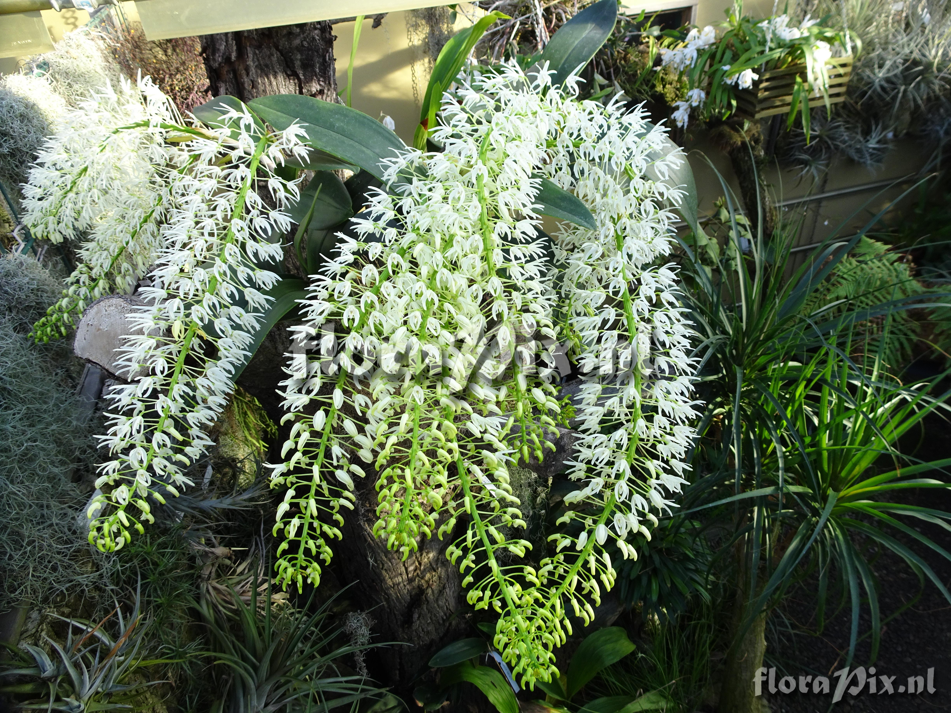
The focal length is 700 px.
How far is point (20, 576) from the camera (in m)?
0.881
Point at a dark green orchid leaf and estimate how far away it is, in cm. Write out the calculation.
Pixel: (332, 128)
Opposite edges: (252, 100), (395, 155)
Size in the image = √((395 − 252)² + (155 − 100)²) = 153 px
Actual size ≈ 15.0 cm
Distance from the camera = focal length × actual size / size in the image = 700 × 15.0 / 153 = 68.6 cm
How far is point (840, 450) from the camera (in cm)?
98.9
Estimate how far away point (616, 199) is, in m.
0.657
